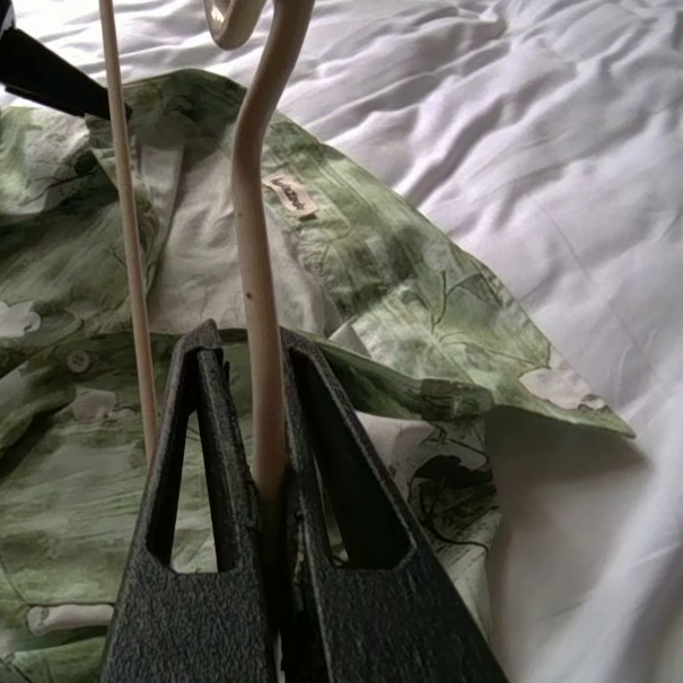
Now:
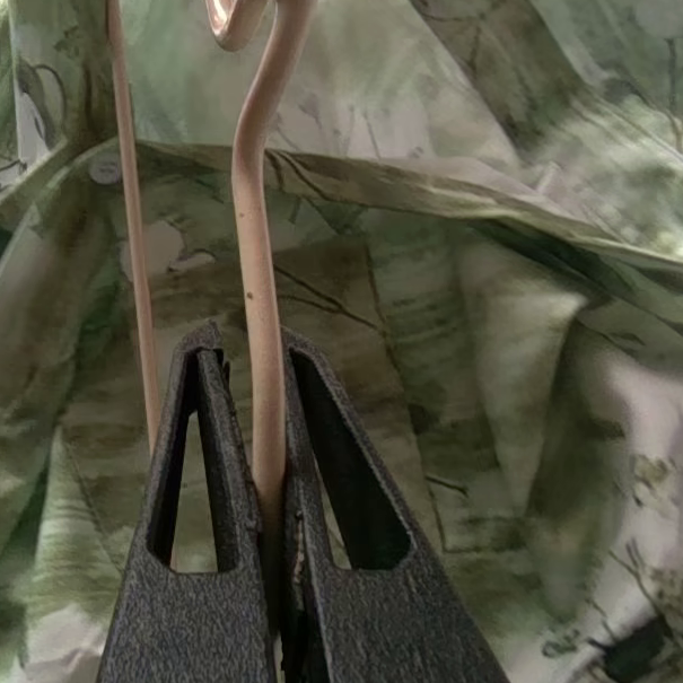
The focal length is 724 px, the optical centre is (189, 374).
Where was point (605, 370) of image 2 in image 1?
hidden
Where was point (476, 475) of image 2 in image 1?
hidden
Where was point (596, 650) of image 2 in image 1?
hidden
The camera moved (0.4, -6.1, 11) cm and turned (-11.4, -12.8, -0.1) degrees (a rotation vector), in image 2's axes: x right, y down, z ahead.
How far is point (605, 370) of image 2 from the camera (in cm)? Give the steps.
Match in image 1: hidden, so can't triangulate
Depth ~ 19.2 cm
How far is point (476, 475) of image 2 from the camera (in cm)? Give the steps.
Match in image 1: hidden, so can't triangulate
Depth ~ 21.2 cm
